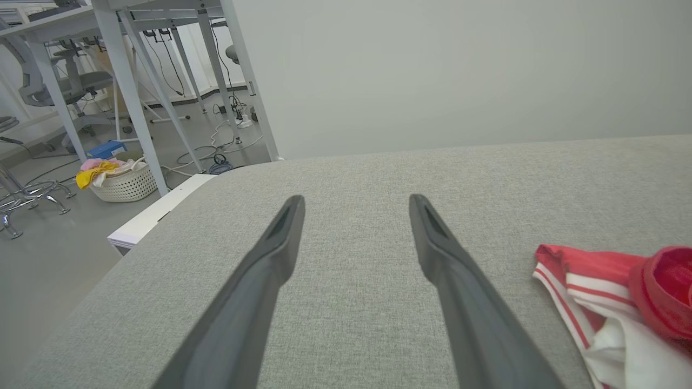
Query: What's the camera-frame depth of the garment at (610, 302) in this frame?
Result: Somewhere near 0.17 meters.
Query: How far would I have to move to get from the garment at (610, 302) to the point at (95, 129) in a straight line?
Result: That's roughly 3.26 meters.
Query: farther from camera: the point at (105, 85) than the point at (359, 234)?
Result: yes
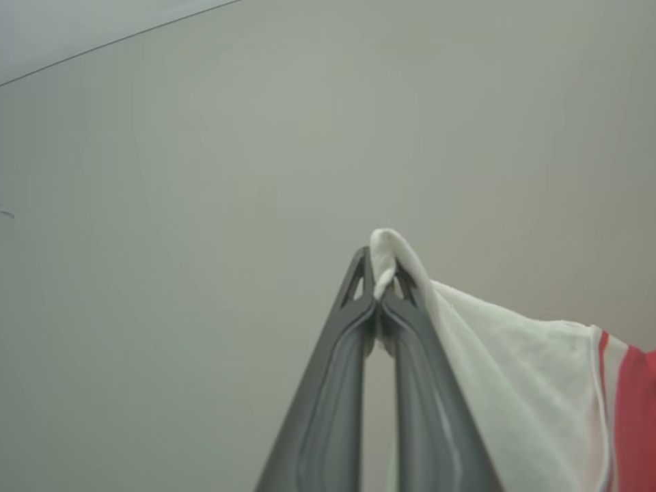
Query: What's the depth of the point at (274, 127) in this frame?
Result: Somewhere near 0.39 meters.
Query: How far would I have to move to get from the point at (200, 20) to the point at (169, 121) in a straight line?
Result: That's roughly 0.12 meters.
